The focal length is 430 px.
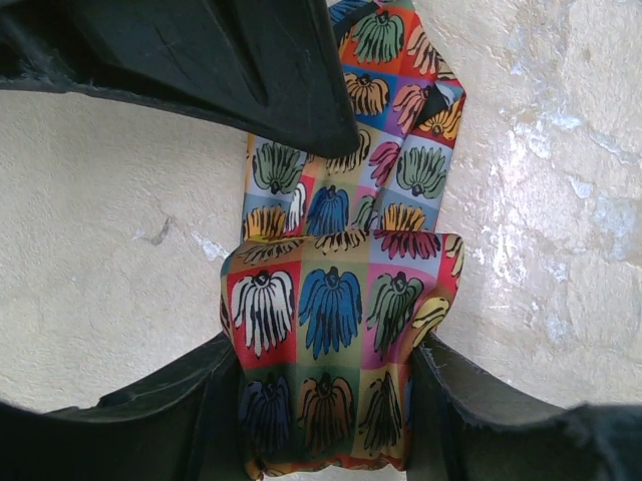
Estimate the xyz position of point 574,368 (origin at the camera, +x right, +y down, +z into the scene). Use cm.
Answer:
(9.5, 4.8, 15.4)

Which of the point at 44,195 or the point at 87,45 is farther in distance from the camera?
the point at 44,195

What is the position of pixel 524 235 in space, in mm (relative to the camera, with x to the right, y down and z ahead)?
(76, -2, 156)

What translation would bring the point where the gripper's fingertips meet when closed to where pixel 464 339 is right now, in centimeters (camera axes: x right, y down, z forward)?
(4.8, 1.2, 0.9)

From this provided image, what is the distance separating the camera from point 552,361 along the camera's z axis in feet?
0.51

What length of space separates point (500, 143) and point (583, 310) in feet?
0.23

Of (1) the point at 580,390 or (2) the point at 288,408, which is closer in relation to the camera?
(2) the point at 288,408

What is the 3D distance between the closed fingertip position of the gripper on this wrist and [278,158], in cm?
5.7

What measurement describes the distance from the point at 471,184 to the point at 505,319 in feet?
0.17

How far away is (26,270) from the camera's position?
16.8cm

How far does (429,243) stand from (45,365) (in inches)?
5.83

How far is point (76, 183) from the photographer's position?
16.8 cm

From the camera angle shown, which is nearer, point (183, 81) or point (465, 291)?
point (183, 81)

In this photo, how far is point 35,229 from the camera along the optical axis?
0.552ft

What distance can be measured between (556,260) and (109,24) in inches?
6.11

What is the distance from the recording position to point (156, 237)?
165 millimetres

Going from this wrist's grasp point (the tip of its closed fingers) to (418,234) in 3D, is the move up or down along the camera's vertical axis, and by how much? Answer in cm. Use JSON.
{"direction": "up", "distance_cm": 2.6}

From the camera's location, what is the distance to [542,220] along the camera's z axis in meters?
0.16

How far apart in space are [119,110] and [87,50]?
7.3 centimetres

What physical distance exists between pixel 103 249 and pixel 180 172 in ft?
0.13

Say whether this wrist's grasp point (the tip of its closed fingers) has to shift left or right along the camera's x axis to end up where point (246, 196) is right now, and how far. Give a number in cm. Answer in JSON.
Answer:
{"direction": "left", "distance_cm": 3.2}

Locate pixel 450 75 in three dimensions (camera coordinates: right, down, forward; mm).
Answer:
(47, -59, 151)

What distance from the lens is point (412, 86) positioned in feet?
0.49

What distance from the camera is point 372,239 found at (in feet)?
0.36

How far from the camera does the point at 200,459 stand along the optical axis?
69 mm
